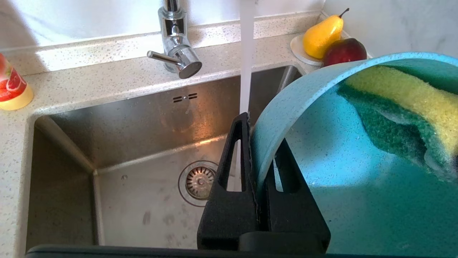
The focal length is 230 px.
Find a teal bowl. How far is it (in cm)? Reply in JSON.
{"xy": [388, 205], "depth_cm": 17.6}
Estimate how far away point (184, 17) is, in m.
0.391
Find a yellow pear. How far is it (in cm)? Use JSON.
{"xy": [322, 34], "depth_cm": 47.9}
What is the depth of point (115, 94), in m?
0.406
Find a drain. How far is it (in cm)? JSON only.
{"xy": [196, 179], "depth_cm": 55.1}
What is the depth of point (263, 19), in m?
0.524
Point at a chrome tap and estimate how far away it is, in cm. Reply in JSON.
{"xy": [183, 63], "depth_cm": 37.5}
